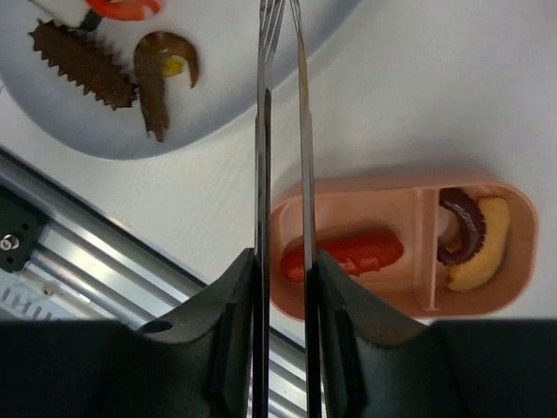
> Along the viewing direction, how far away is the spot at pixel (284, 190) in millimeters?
About 287 mm
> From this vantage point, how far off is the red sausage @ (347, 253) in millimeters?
About 264 mm
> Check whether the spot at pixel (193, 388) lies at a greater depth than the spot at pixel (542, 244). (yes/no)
No
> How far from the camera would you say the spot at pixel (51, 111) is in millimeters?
About 262 mm
